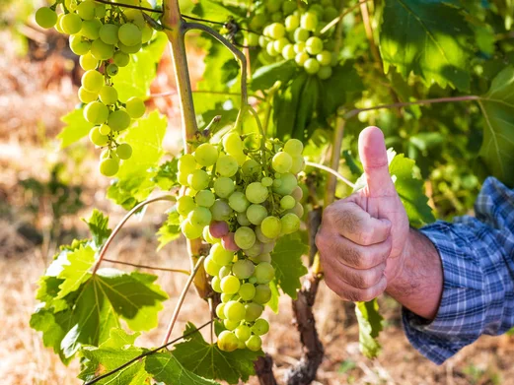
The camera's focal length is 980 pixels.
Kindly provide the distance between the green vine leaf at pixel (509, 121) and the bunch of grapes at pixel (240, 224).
406 millimetres
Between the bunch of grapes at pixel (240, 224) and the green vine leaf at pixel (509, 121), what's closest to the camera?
the bunch of grapes
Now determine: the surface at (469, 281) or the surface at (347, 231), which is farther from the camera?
the surface at (469, 281)
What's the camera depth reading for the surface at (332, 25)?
968 millimetres
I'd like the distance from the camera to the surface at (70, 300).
930 millimetres
